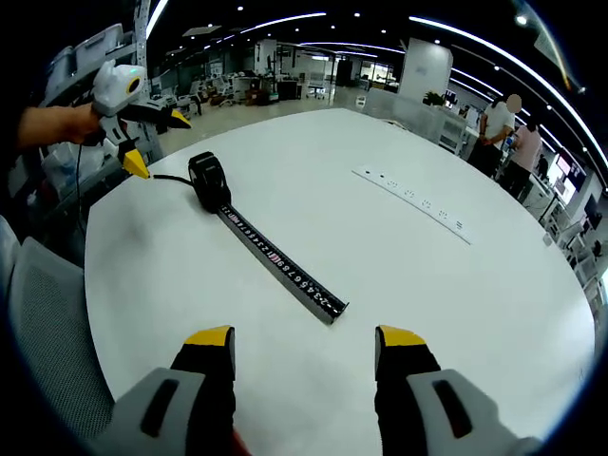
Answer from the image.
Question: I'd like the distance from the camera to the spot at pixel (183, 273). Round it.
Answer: Looking through the camera, the spot at pixel (183, 273) is about 22 centimeters away.

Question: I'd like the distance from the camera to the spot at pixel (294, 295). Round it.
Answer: Looking through the camera, the spot at pixel (294, 295) is about 22 centimeters away.

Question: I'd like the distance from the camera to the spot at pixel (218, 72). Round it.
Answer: Looking through the camera, the spot at pixel (218, 72) is about 361 centimeters away.

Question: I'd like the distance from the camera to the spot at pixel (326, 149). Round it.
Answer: Looking through the camera, the spot at pixel (326, 149) is about 49 centimeters away.

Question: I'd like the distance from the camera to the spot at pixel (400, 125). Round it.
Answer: Looking through the camera, the spot at pixel (400, 125) is about 83 centimeters away.

